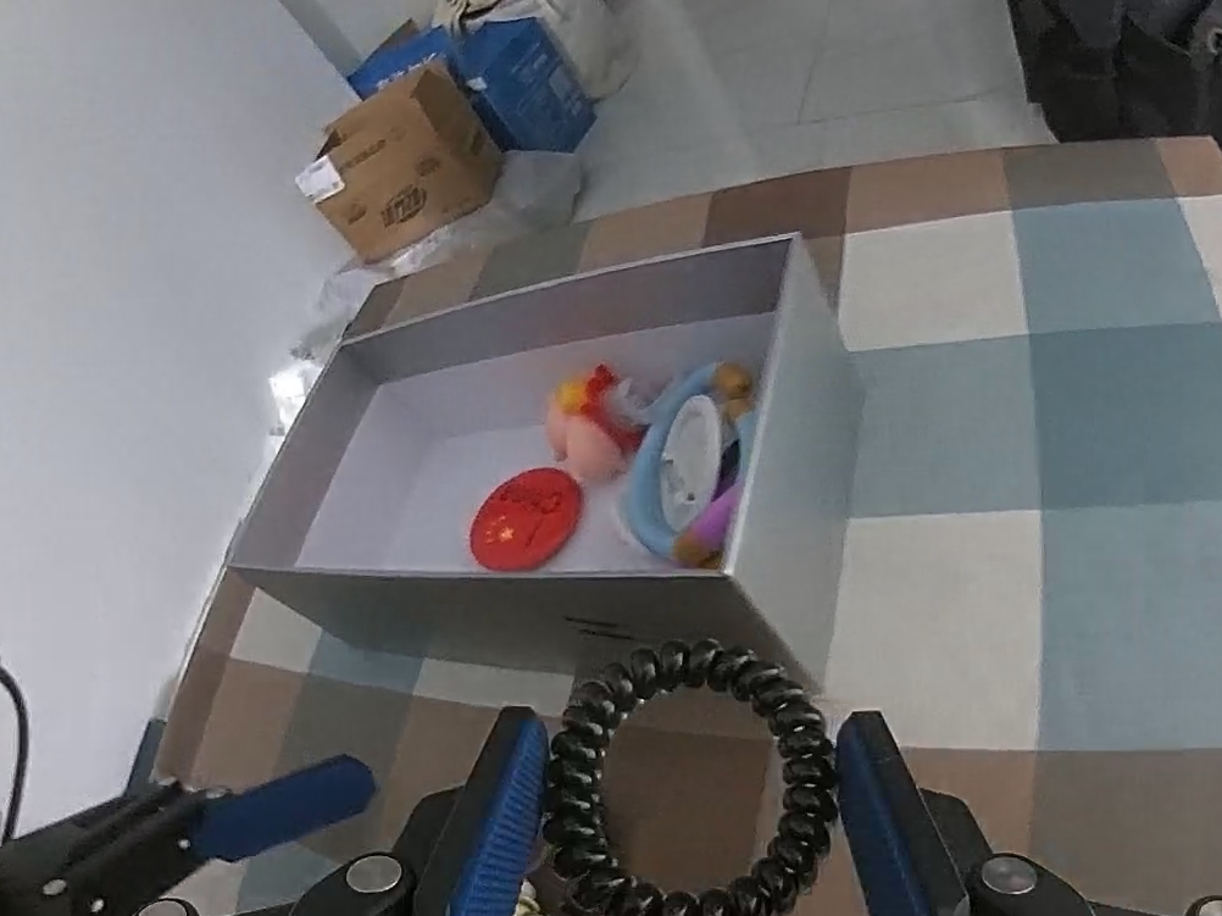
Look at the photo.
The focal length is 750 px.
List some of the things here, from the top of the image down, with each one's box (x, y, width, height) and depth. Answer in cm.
blue box: [348, 18, 246, 134]; 113.8 cm
brown cardboard box: [298, 62, 203, 200]; 98.4 cm
gray open box: [232, 237, 630, 444]; 26.4 cm
pink toy figure: [545, 363, 98, 122]; 23.5 cm
white oval object: [659, 395, 65, 138]; 21.3 cm
red round object: [470, 467, 113, 104]; 24.5 cm

